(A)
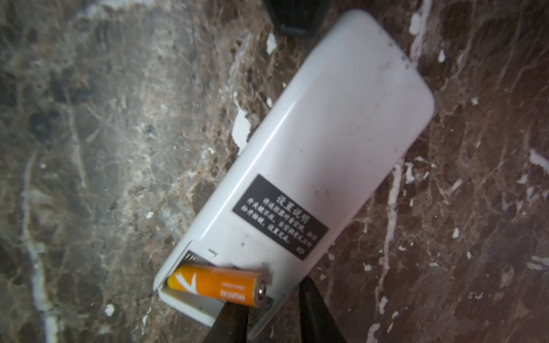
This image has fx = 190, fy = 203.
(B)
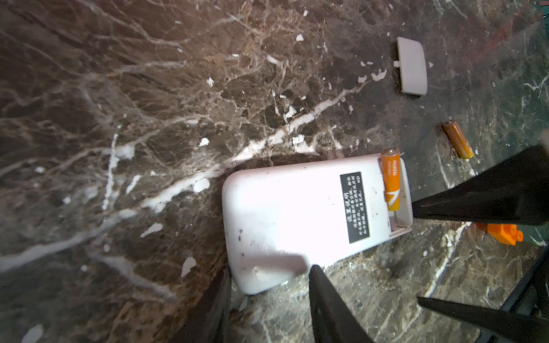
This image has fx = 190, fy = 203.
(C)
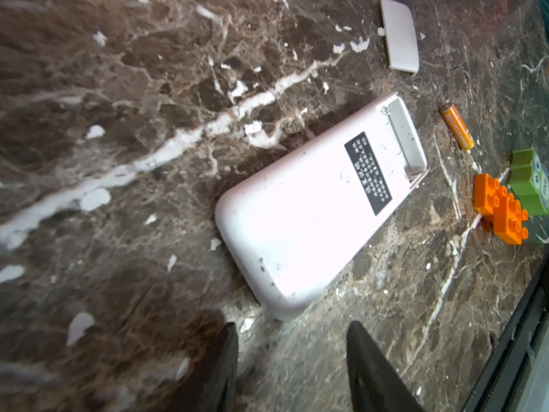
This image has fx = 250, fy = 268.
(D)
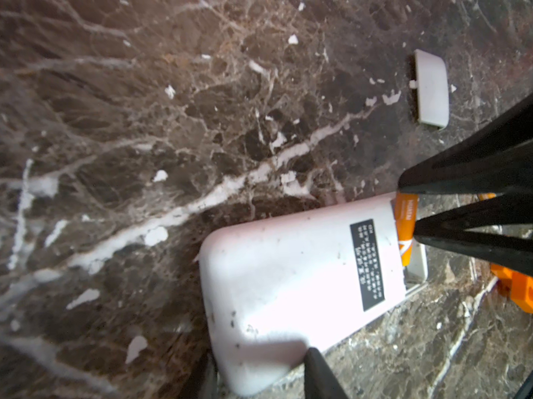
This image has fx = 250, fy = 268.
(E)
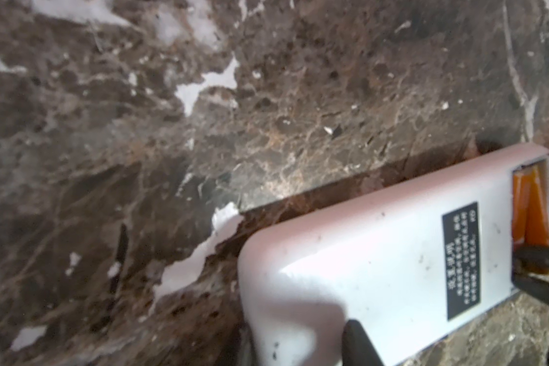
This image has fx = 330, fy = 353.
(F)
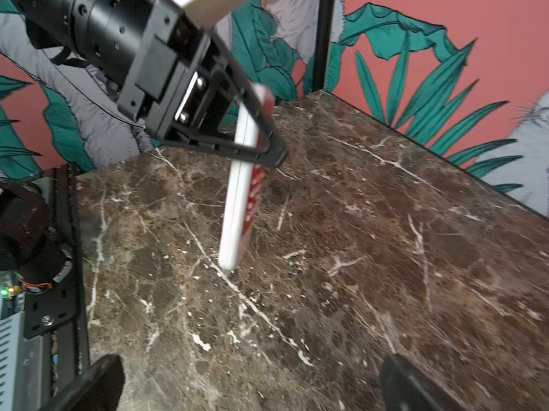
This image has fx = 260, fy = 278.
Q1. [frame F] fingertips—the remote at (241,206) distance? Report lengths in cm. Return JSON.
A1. {"value_cm": 11.6}

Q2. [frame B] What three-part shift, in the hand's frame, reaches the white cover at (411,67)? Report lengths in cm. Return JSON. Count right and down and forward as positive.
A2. {"right_cm": 13.3, "down_cm": -8.5, "forward_cm": 13.0}

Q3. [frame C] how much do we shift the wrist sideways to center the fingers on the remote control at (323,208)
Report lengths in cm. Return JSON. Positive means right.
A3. {"right_cm": 1.5}

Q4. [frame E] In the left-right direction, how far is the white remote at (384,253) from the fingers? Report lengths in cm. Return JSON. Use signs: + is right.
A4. {"right_cm": 2.8}

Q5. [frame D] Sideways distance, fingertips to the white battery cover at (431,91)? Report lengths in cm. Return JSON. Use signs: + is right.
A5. {"right_cm": 12.5}

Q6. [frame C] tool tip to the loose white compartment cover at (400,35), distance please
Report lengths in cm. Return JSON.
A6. {"value_cm": 19.6}

